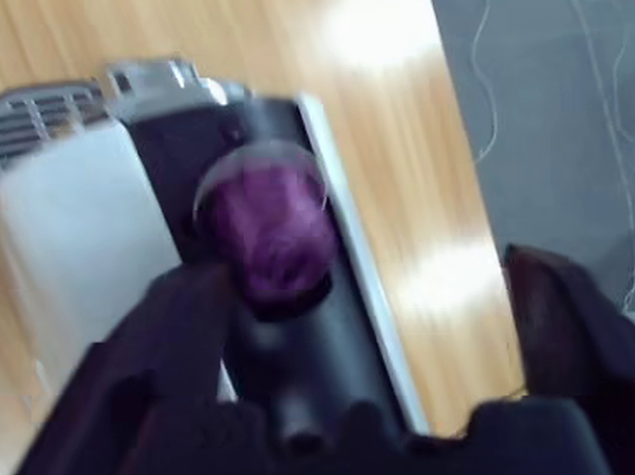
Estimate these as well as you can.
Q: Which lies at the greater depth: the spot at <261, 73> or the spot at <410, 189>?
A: The spot at <410, 189> is further.
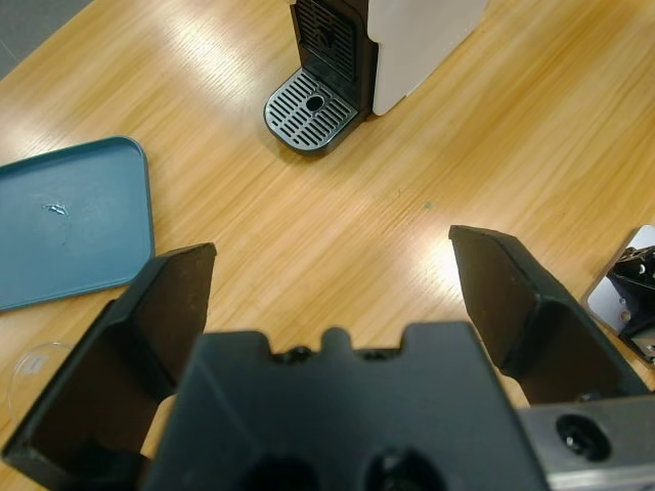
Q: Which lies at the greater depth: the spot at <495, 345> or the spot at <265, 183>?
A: The spot at <265, 183> is further.
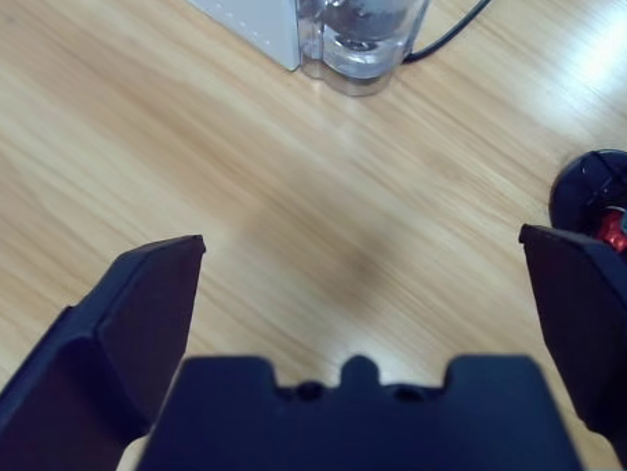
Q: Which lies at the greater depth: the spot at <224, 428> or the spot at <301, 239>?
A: The spot at <301, 239> is further.
